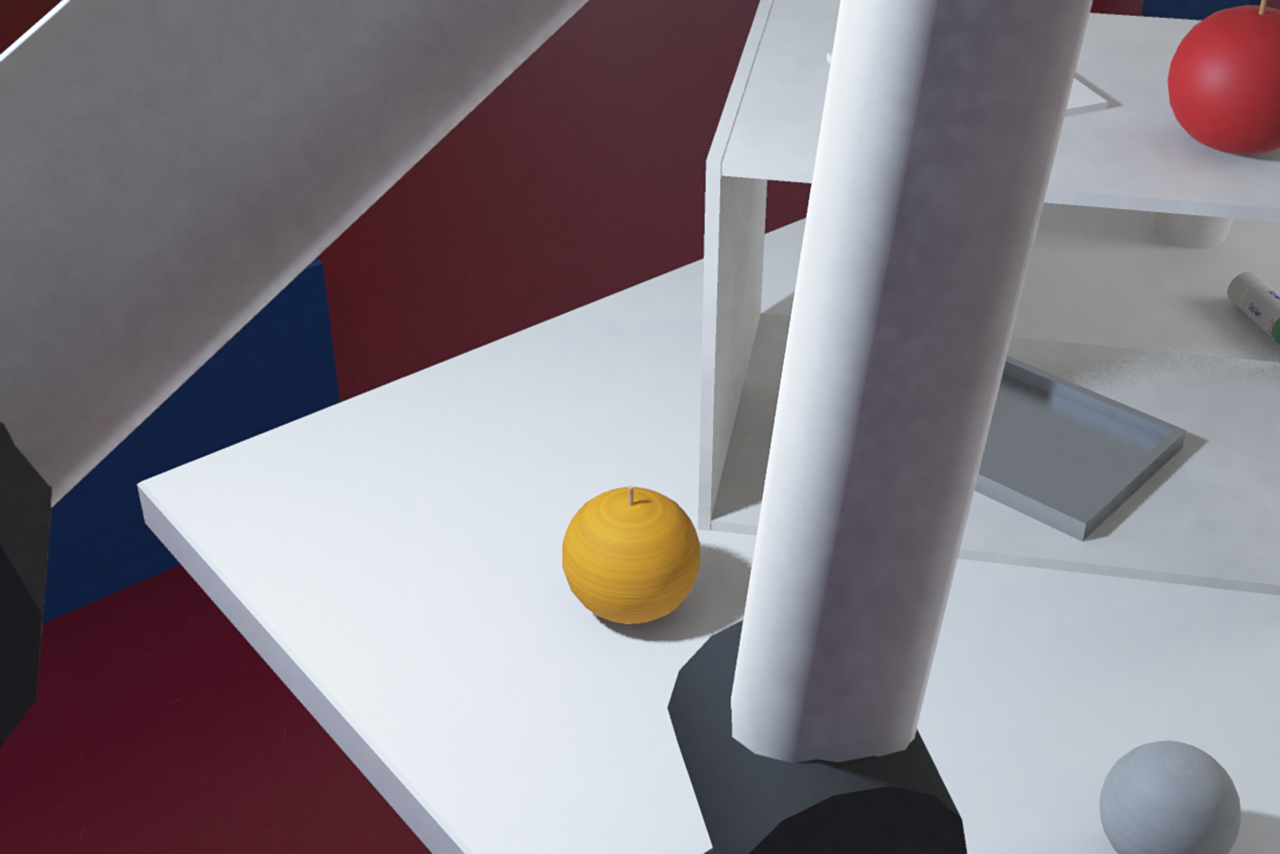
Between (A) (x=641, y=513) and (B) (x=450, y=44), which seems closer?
(B) (x=450, y=44)

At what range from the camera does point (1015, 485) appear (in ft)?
2.90

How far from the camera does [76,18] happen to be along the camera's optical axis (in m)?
0.28

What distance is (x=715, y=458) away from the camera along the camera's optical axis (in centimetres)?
87.1

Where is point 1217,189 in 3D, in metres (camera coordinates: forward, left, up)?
(0.741, -0.247, 0.101)

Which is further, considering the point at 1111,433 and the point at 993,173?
the point at 1111,433

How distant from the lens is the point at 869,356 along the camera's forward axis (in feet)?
1.51

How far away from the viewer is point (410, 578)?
0.85 metres

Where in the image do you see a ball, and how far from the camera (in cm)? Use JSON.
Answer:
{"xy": [1169, 802], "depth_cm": 66.9}

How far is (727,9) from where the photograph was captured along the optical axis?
3.86m

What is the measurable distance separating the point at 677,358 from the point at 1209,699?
1.203ft

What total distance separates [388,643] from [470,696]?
2.14 inches

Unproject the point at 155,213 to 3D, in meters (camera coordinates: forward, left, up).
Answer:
(0.278, 0.078, 0.034)

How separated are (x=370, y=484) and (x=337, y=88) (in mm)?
639

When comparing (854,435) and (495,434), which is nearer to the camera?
(854,435)

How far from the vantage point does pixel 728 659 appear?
0.59 meters

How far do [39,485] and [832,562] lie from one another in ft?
0.88

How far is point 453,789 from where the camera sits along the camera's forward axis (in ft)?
2.42
